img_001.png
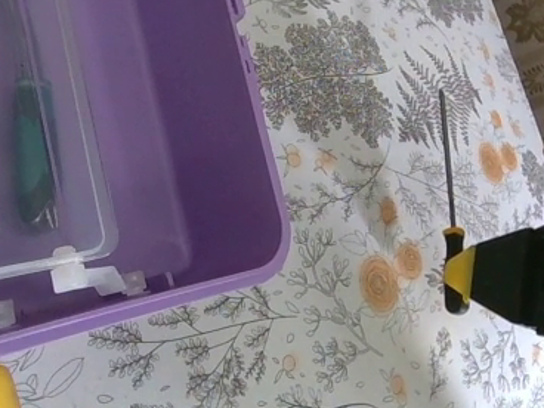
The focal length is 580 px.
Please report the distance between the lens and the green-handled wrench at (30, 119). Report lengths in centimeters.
24.1 cm
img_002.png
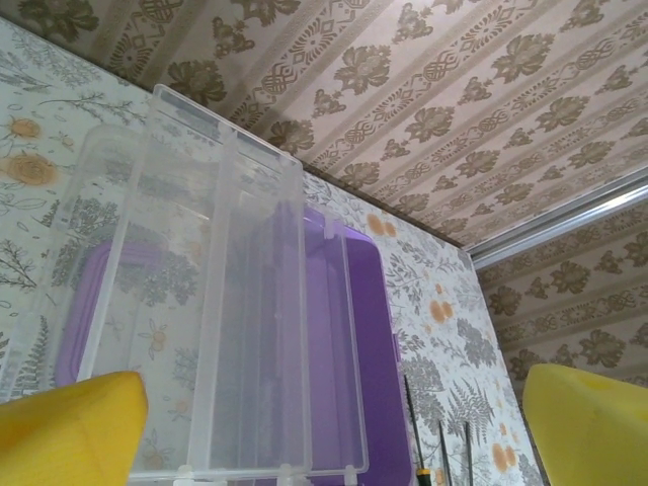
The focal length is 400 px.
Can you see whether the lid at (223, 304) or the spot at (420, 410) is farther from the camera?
The spot at (420, 410)
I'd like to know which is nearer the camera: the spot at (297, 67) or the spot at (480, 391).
The spot at (297, 67)
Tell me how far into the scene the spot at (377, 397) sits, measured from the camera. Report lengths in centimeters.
39.2 cm
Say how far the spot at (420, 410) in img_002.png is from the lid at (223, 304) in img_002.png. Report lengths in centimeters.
38.5 cm
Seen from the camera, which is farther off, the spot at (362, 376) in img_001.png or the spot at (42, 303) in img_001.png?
The spot at (362, 376) in img_001.png
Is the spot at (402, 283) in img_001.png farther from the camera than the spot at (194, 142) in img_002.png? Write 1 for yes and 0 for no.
1
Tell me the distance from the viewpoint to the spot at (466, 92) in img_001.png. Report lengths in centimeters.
53.5 cm
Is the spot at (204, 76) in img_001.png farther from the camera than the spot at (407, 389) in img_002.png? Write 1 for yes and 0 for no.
0
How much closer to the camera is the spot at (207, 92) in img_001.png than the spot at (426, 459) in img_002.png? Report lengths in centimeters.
21.2 cm
